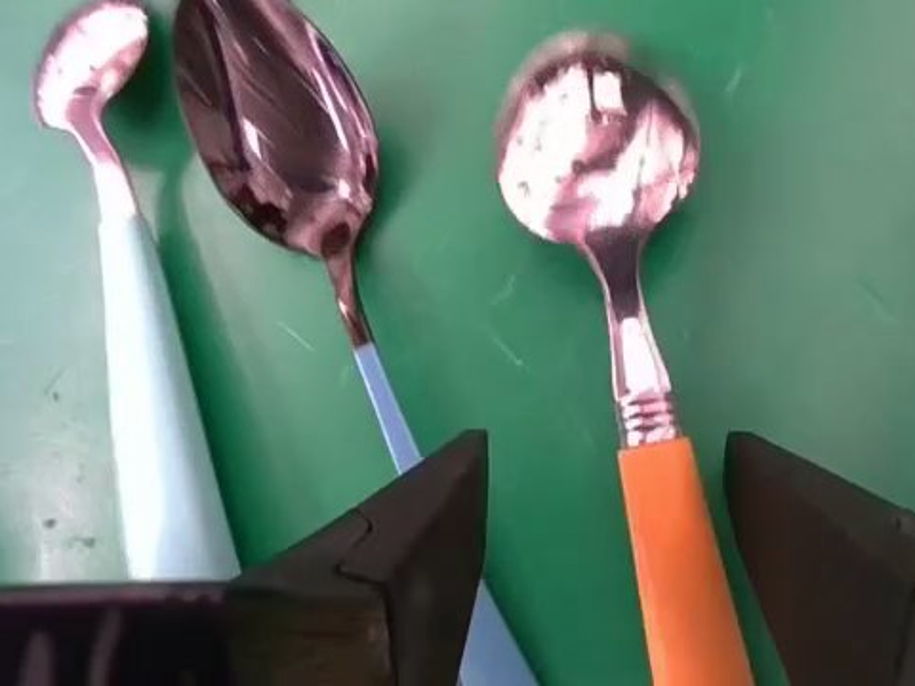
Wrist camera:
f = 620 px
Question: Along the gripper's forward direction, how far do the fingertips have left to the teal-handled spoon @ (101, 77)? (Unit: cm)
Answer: 8.3 cm.

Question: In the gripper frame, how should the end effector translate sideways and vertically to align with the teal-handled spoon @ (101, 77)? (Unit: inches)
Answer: Left by 5.2 in / up by 2.7 in.

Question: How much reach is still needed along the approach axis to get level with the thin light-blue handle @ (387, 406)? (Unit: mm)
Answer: 19 mm.

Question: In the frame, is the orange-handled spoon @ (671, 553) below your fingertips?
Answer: Yes.

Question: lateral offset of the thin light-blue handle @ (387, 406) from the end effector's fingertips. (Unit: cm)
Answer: Left by 4.4 cm.

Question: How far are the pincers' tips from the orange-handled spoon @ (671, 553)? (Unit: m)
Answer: 0.019 m.

